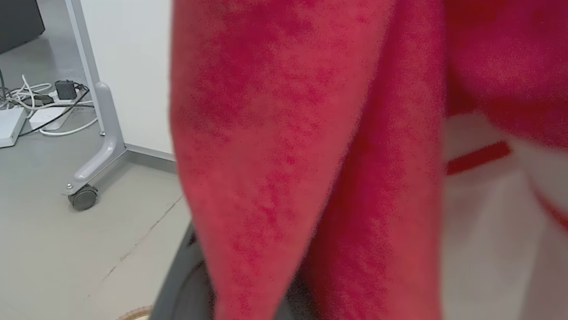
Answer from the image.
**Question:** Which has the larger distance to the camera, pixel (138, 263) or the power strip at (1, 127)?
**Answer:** That's the power strip at (1, 127).

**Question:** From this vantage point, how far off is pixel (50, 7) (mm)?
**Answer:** Its depth is about 2315 mm.

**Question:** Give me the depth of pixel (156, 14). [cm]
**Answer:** Somewhere near 68.7 cm.

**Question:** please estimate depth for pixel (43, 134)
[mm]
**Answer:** Somewhere near 1072 mm.

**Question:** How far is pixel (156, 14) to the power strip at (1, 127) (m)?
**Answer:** The distance is about 0.751 m.

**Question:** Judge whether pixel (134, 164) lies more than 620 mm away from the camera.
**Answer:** Yes.

